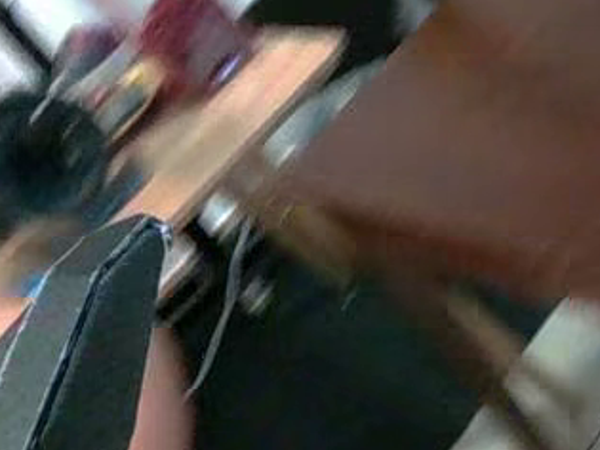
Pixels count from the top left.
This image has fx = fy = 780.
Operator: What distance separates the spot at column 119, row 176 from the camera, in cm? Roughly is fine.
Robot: 95 cm
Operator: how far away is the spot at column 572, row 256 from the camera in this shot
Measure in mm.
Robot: 457 mm
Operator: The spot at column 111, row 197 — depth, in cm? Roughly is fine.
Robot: 92 cm
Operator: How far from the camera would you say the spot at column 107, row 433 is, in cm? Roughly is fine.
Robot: 9 cm
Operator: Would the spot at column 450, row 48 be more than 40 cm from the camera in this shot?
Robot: yes
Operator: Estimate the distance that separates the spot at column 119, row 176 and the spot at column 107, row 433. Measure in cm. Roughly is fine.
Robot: 89 cm
